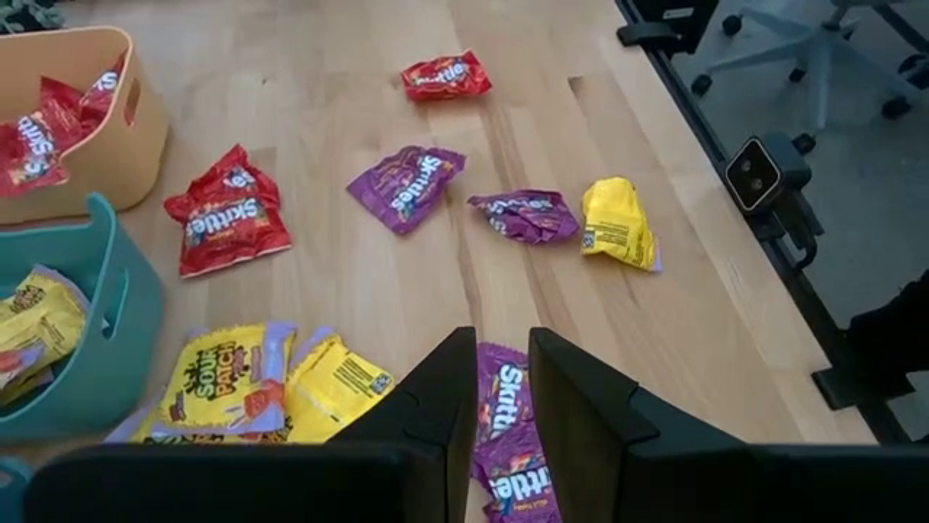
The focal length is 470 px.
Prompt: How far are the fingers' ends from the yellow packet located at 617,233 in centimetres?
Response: 25.5 centimeters

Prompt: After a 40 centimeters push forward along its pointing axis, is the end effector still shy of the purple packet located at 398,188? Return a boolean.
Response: false

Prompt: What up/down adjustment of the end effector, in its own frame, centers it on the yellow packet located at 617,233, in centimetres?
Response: 3.8 centimeters down

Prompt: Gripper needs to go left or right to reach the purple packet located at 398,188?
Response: left

